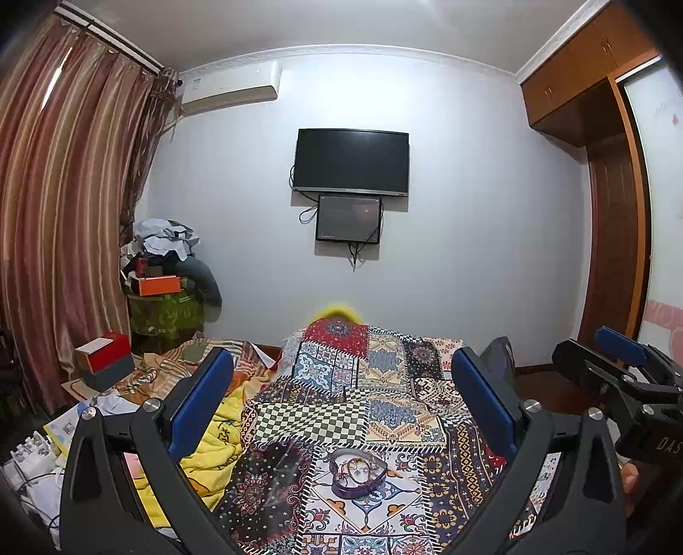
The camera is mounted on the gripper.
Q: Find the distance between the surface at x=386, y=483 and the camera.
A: around 34.5 cm
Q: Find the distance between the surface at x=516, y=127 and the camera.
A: around 149.8 cm
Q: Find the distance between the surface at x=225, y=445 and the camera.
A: around 47.0 cm
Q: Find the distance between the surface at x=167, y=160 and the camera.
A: around 170.2 cm
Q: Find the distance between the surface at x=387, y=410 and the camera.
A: around 54.9 cm
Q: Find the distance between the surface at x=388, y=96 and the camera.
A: around 155.0 cm
